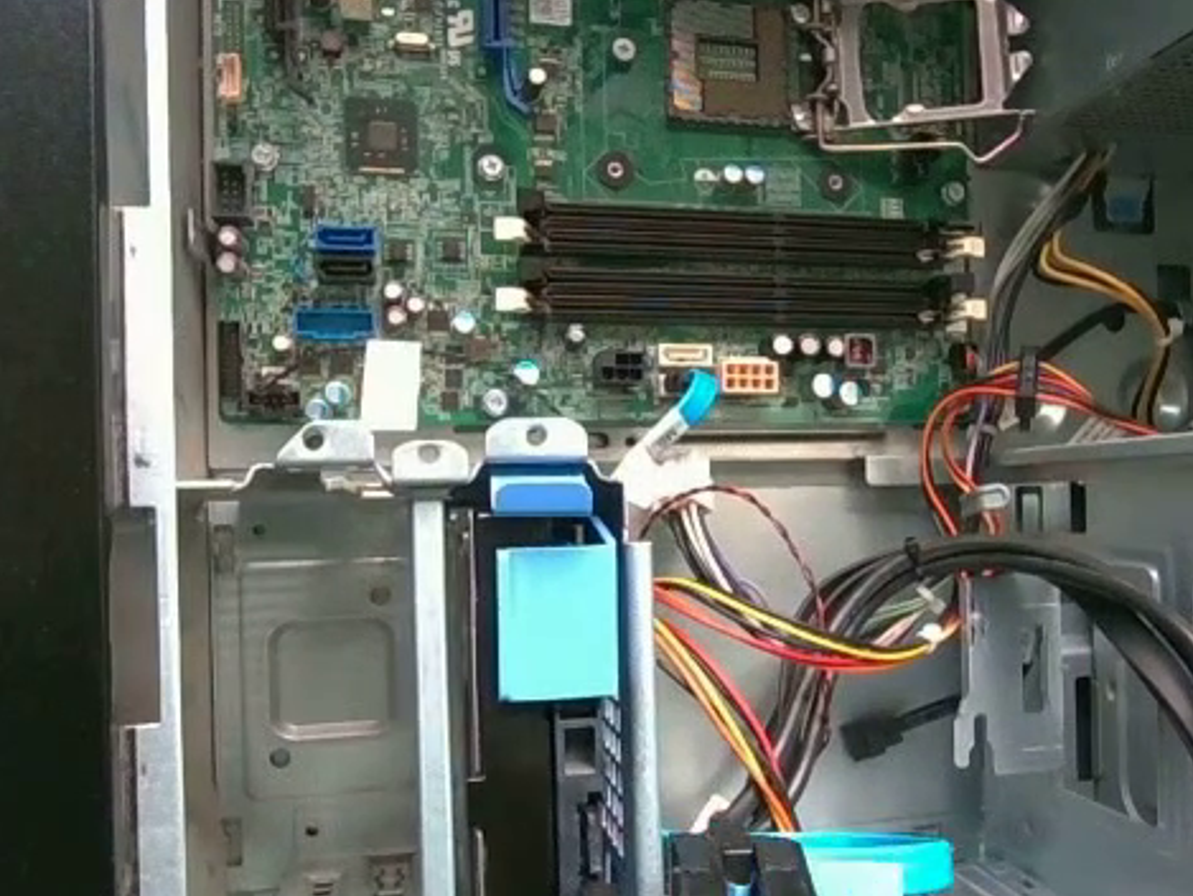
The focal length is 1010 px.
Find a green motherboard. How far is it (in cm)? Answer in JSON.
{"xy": [558, 44], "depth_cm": 31.2}
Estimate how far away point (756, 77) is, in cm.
32.5
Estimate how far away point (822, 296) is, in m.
0.326
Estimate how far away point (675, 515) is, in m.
0.317
